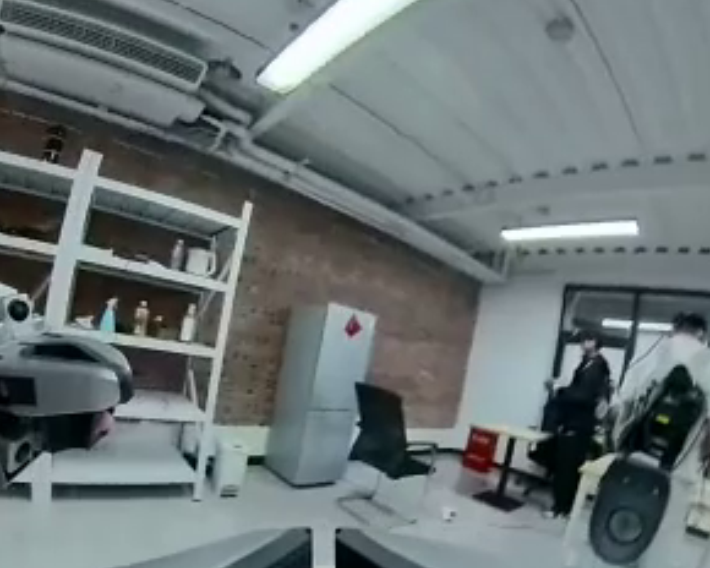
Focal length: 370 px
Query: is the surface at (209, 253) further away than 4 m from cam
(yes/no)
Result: No.
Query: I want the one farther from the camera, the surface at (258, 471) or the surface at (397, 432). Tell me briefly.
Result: The farther one is the surface at (258, 471).
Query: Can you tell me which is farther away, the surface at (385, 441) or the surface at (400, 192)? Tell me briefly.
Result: Looks like the surface at (400, 192).
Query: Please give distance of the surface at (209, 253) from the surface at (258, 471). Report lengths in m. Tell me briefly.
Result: Straight line: 1.91 m.
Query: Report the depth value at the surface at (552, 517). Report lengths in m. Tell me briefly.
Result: Around 2.96 m.
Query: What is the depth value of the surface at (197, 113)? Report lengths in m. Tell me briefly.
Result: About 2.37 m.
